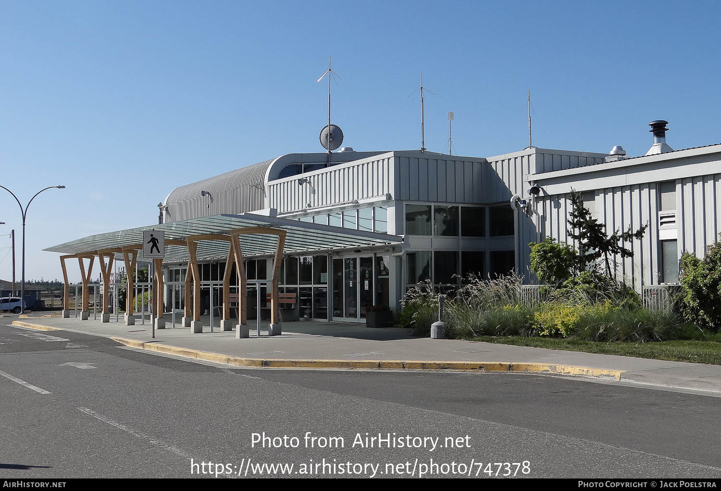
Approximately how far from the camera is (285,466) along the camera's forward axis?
242 inches

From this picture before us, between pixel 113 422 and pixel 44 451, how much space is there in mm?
1425

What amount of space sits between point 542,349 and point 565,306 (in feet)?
10.2

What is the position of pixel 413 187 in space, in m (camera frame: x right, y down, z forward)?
(1.81, -2.00, 25.00)

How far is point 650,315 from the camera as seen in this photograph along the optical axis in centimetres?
1683

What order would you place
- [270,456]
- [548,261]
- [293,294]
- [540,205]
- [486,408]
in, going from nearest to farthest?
[270,456] → [486,408] → [548,261] → [540,205] → [293,294]

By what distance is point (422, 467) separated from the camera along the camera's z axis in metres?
6.12

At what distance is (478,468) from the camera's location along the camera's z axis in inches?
239

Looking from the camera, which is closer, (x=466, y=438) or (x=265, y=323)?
(x=466, y=438)

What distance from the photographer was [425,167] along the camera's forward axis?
25.4m

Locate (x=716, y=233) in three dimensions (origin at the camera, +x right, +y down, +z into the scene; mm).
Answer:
(9221, -317, 18766)

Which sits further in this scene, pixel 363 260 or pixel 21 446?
pixel 363 260

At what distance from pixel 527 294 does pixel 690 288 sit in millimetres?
4392

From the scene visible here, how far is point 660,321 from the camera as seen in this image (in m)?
16.8

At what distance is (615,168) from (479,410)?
14.7 meters

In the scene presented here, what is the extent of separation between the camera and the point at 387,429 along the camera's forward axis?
7.69m

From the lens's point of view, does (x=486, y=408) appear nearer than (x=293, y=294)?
Yes

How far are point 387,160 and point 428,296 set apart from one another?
200 inches

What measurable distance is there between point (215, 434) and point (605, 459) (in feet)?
12.5

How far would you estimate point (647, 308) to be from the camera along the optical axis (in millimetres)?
17875

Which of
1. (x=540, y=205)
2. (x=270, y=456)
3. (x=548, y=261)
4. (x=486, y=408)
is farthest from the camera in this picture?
(x=540, y=205)

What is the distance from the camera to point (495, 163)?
85.7ft

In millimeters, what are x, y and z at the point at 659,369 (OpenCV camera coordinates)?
(5013, 2077, 12172)
